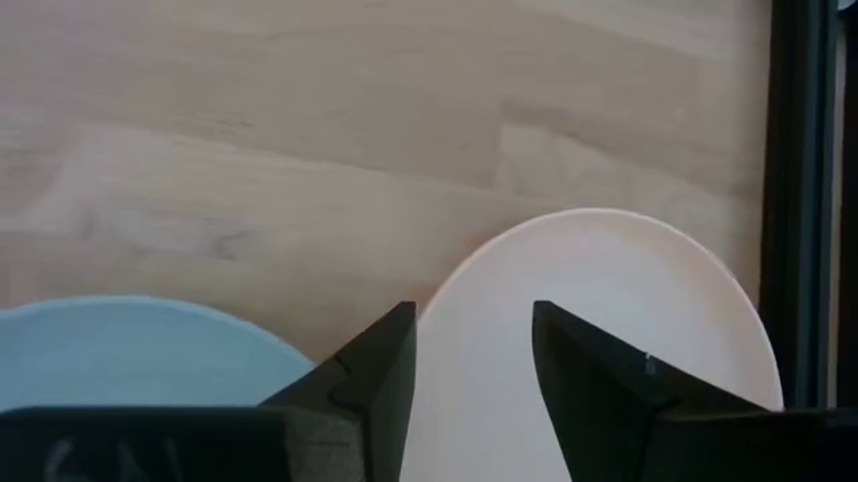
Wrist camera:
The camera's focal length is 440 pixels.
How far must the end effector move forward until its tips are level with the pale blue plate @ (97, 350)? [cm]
2.8 cm.

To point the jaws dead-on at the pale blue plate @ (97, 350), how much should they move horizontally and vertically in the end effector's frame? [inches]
Left by 4.9 in and down by 1.2 in.

